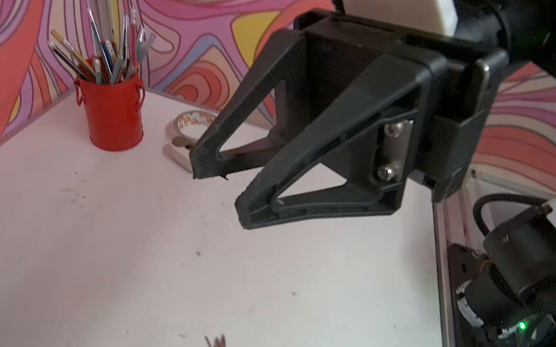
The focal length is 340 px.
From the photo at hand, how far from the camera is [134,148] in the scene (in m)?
0.565

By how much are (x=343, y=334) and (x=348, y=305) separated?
0.132 feet

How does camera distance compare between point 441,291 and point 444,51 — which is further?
point 441,291

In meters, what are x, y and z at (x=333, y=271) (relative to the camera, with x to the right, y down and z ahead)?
(0.072, 0.129, 0.476)

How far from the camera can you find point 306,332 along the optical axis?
402 mm

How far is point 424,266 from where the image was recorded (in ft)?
1.714

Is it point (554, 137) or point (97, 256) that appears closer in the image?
point (97, 256)

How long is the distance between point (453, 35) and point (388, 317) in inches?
14.23

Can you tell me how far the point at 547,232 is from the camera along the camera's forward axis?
0.390m

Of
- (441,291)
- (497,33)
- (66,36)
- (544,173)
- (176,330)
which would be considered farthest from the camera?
(544,173)

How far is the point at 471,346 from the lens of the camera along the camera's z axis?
0.434m

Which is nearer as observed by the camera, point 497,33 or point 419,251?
point 497,33

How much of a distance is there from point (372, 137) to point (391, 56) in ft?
0.096

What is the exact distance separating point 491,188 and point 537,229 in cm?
32.8

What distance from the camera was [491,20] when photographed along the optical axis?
18.9 cm

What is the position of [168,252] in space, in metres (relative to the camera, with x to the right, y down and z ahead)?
(-0.149, 0.100, 0.433)

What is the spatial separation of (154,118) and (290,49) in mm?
532

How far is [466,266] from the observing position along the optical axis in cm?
52.7

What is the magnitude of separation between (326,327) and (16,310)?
0.365 m

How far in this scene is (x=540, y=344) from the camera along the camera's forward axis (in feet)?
1.542

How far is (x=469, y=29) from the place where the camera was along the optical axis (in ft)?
0.587

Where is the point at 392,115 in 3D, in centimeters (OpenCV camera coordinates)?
(4.2, -2.0, 14.1)

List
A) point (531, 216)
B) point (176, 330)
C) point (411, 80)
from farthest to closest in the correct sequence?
point (531, 216), point (176, 330), point (411, 80)
